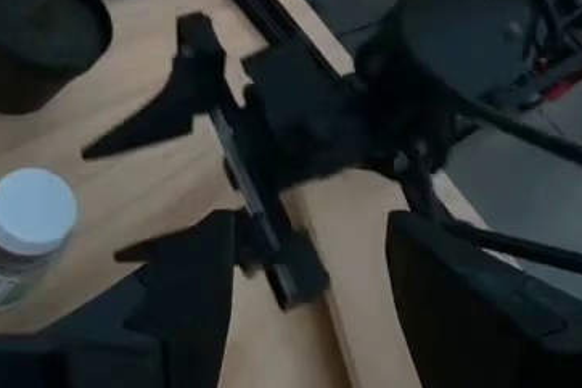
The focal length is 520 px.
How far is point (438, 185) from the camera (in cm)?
85.7
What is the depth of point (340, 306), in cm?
52.2
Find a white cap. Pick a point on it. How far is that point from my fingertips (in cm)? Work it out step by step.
Where the fingertips would meet: pixel (316, 238), depth ≈ 11.0 cm
White cap: pixel (31, 208), depth ≈ 30.4 cm
Forward = object depth − fingertip depth = 30.4 − 11.0 = 19.4 cm
Right of the fingertips ≈ -14.9 cm
Down from the fingertips ≈ 1.7 cm
Distance = √(forward² + right² + down²) = √(19.4² + (-14.9)² + 1.7²) = 24.5 cm
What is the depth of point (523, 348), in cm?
6.1
